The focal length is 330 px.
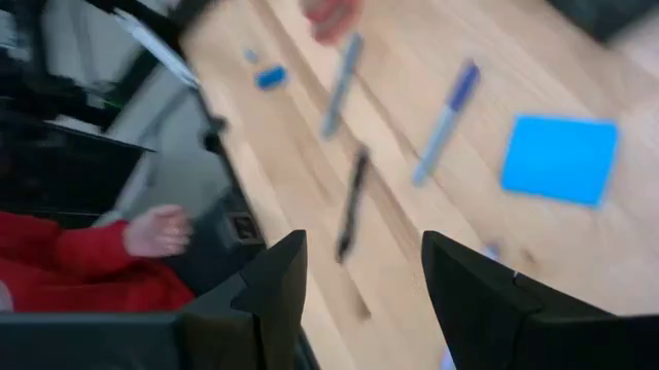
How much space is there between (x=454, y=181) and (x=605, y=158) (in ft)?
0.399

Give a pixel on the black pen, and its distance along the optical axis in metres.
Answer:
(351, 201), 0.390 metres

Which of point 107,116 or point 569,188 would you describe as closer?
point 569,188

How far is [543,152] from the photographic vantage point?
0.959 feet

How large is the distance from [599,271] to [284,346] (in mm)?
300

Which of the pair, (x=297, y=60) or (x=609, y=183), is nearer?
(x=609, y=183)

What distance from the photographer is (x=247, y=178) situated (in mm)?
488

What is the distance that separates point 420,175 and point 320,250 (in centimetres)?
15.1

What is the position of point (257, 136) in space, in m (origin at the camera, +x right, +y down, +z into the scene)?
(-0.107, -0.074, 0.488)

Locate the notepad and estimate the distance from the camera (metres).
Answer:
(558, 155), 0.286 metres

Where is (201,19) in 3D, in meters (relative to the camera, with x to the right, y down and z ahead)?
(-0.236, -0.306, 0.599)

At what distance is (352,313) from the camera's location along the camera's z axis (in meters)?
0.376

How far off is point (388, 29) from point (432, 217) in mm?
231

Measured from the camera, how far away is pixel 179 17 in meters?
0.607

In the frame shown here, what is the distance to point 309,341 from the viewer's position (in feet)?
1.316

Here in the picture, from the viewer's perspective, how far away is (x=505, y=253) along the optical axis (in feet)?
0.998

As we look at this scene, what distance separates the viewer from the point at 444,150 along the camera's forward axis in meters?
0.345

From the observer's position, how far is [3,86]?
543mm

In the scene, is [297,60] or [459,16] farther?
[297,60]
